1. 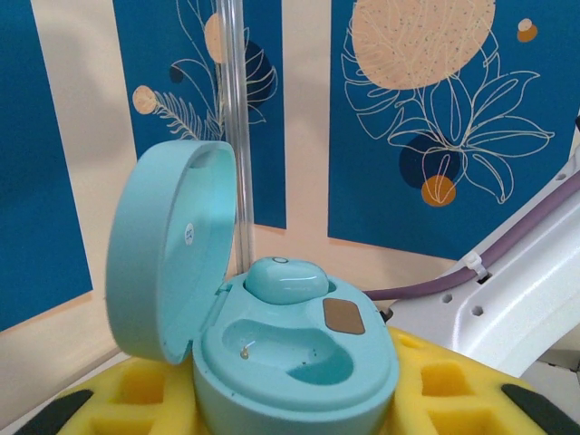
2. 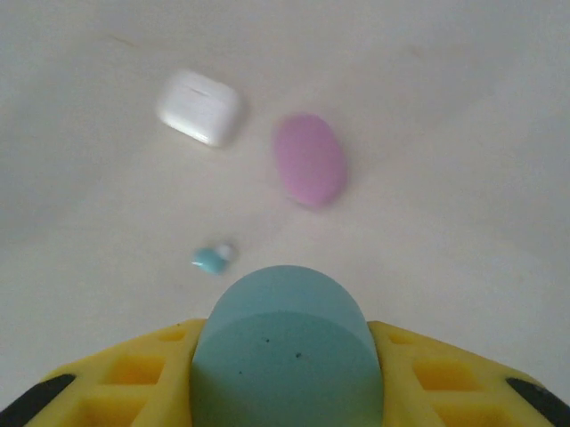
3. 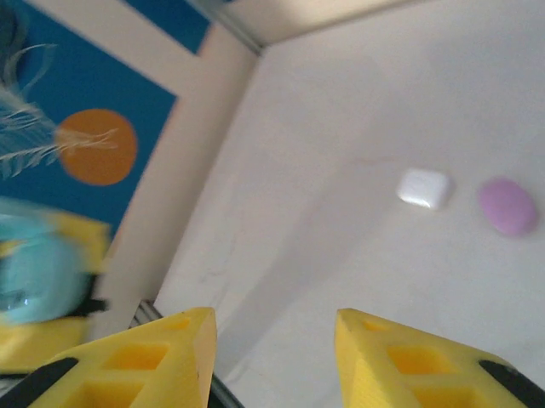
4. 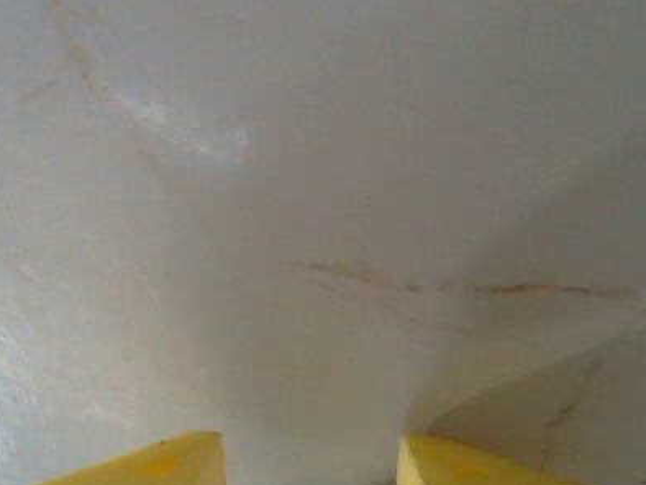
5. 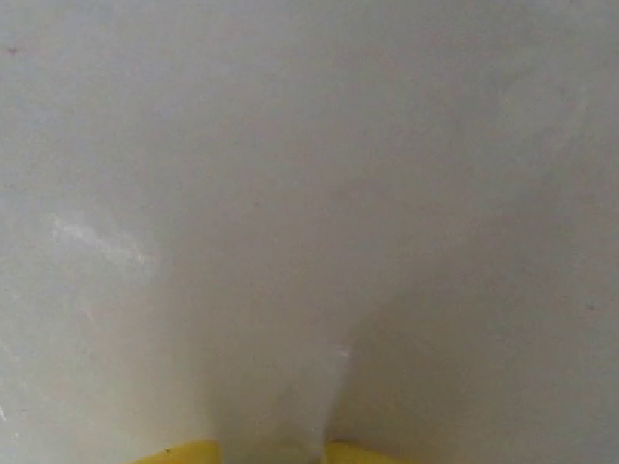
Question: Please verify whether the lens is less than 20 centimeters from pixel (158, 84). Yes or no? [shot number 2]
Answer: No.

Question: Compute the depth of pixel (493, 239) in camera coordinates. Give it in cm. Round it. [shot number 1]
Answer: Approx. 21 centimeters.

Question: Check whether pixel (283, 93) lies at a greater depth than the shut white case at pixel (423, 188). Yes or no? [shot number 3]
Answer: Yes.

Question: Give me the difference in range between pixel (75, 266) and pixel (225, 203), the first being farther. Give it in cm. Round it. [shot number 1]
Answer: Approx. 48 centimeters.

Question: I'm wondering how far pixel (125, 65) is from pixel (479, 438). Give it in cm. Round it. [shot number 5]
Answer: Approx. 7 centimeters.

